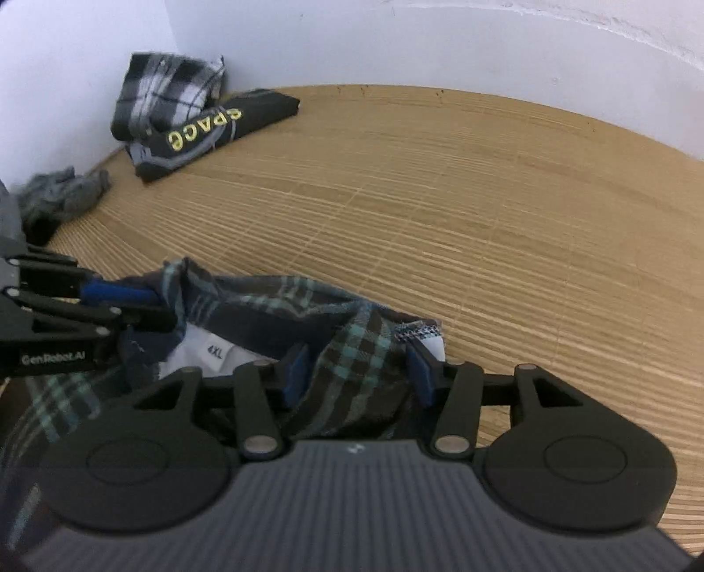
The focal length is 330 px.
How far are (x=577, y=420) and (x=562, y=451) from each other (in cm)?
1.3

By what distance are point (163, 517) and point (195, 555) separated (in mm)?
12

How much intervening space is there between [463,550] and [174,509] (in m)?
0.051

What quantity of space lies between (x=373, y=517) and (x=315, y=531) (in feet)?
0.033

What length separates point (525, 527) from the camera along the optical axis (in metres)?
0.041

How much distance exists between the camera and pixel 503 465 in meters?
0.051

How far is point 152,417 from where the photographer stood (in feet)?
0.200

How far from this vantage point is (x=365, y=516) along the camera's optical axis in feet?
0.146

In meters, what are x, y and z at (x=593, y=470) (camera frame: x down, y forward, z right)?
(0.033, 0.046, 0.046)

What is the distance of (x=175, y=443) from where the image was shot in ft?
0.180

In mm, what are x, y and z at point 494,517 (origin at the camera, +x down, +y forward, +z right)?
(37, 44, 23)

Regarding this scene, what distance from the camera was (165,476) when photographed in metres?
0.048

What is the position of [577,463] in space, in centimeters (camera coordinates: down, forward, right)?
(3.2, 4.8, 4.3)

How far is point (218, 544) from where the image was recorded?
40mm

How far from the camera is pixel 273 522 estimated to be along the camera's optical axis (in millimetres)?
45

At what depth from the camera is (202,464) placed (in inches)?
2.00
